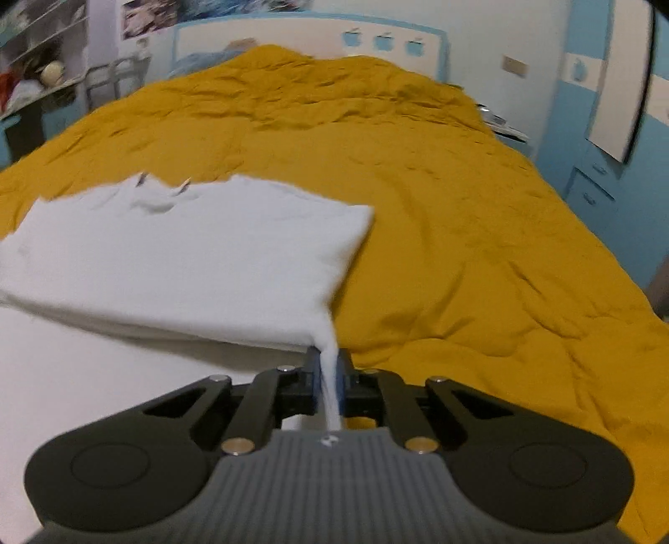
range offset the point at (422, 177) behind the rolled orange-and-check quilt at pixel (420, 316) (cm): Not in this picture.
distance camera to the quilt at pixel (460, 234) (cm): 31
